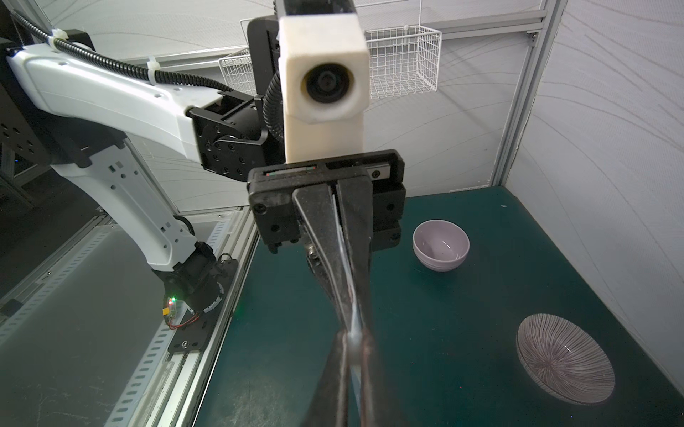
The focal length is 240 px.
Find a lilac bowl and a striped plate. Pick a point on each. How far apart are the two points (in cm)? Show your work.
Lilac bowl: at (440, 244), depth ~ 57.6 cm
Striped plate: at (564, 358), depth ~ 37.9 cm
Difference across the image ~ 18.6 cm
Depth difference = 57.6 - 37.9 = 19.7 cm
Total distance = sqrt(difference across the image**2 + depth difference**2) = sqrt(18.6**2 + 19.7**2) = 27.1 cm
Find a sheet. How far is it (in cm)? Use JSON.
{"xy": [345, 265], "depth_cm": 10.9}
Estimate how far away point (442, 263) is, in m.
0.491
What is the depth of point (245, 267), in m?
0.594
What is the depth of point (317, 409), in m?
0.061
